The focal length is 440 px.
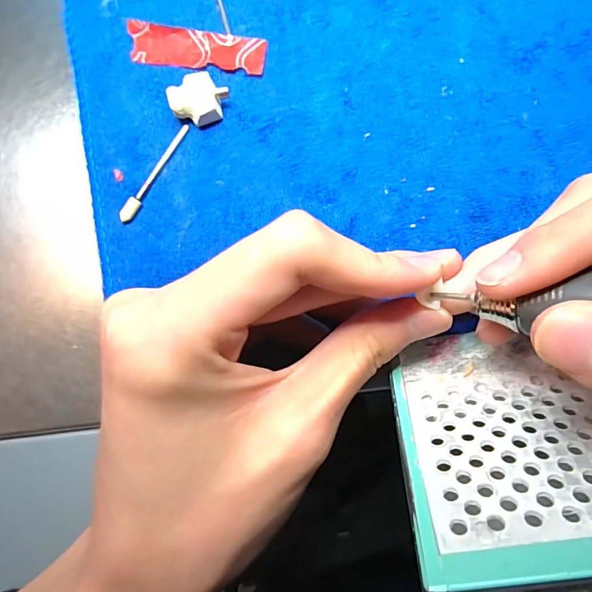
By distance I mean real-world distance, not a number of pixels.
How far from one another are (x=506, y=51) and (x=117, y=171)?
169 millimetres

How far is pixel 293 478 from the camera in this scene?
0.12 metres

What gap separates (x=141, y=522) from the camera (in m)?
0.12

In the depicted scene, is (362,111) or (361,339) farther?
(362,111)

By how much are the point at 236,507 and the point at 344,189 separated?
124 millimetres

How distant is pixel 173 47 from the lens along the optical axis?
200 mm

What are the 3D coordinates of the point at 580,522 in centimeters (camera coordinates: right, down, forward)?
(7.5, 6.0, 10.5)

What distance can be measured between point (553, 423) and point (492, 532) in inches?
1.72

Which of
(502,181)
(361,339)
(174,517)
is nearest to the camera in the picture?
(174,517)

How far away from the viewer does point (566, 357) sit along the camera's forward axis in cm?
9.5

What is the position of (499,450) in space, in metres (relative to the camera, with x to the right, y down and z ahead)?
(0.064, 0.049, 0.129)

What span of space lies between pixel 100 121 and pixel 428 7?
14.7 cm

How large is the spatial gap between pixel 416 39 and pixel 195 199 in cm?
11.3

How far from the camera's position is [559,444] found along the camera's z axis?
0.12m

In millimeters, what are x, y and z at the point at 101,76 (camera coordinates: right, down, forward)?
(-83, -95, 207)

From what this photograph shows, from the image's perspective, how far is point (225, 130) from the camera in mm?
193

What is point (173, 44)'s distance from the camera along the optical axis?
0.656 ft

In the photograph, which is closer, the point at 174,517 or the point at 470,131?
the point at 174,517

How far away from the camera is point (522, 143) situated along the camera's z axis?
0.17m

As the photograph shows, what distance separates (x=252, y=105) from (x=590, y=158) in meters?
0.14

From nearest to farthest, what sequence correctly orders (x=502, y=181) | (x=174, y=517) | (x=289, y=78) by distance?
(x=174, y=517) → (x=502, y=181) → (x=289, y=78)

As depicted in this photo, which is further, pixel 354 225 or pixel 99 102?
pixel 99 102

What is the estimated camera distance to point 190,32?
0.20 m
